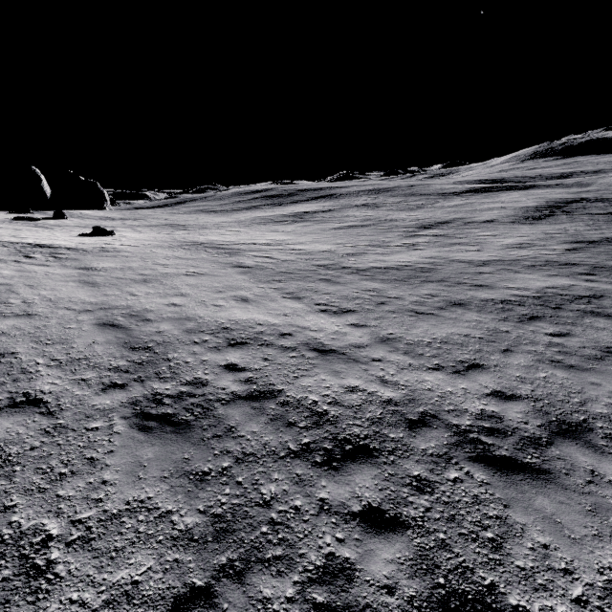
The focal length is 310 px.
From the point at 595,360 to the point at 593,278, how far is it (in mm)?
7491

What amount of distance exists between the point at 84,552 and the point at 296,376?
167 inches

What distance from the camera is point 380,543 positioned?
151 inches

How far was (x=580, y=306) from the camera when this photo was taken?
10406 millimetres

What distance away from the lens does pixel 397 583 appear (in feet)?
11.4

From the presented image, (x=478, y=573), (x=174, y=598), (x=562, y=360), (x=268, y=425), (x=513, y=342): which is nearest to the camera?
(x=174, y=598)

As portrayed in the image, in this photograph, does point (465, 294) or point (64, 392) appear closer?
point (64, 392)

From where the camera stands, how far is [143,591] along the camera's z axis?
3.28 meters

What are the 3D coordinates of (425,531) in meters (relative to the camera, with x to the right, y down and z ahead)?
(1.55, 2.94, 3.99)

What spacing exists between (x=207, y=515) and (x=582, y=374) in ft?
27.6

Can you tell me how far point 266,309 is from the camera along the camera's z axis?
10.2 metres

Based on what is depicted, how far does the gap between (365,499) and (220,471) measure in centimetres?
216

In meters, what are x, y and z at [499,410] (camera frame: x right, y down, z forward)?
(3.86, 2.09, 6.10)

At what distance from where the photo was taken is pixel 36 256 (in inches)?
579

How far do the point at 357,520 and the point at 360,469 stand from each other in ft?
2.51

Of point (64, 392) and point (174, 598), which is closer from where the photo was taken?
point (174, 598)

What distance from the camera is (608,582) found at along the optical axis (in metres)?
3.52

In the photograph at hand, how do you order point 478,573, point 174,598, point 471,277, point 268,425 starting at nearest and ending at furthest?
point 174,598
point 478,573
point 268,425
point 471,277

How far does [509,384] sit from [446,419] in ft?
7.10

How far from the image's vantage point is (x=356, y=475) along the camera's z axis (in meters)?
4.66

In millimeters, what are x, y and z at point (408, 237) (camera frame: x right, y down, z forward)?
(7758, -5160, 23094)

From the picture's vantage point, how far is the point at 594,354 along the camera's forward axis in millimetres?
7844

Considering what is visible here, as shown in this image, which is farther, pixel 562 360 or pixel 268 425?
pixel 562 360
